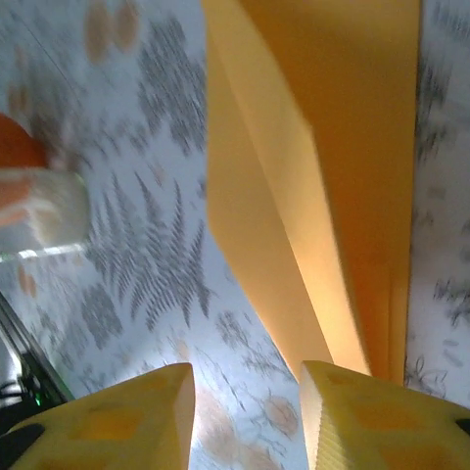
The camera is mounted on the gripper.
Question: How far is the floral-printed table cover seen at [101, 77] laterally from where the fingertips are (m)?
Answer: 0.093 metres left.

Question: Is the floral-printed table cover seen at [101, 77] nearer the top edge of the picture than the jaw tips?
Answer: Yes.

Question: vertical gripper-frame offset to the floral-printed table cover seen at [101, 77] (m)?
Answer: 0.060 metres up.

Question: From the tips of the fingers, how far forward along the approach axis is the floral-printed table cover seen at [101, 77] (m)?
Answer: 0.201 metres.

